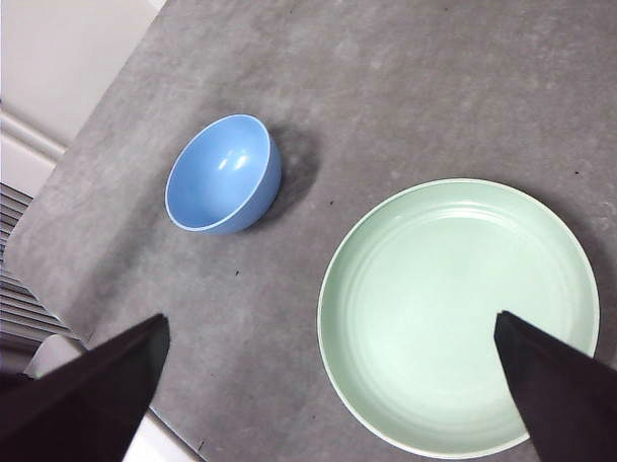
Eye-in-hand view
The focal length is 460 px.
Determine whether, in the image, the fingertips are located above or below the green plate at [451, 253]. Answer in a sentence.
The fingertips appear below the green plate at [451, 253] in the image.
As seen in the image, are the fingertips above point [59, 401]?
Yes.
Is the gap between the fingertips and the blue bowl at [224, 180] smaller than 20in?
Yes
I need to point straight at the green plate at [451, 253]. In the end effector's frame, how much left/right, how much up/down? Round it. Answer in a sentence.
To line the gripper up with the green plate at [451, 253] in its own frame, it should move 0.09m right and 0.09m down.
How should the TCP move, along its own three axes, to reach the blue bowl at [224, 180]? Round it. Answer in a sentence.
In the end effector's own frame, reaching the blue bowl at [224, 180] takes a move of 0.12m left, 0.08m down and 0.40m forward.
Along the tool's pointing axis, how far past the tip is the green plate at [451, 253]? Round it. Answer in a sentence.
The remaining forward travel before the fingers are even with the green plate at [451, 253] is 0.22m.
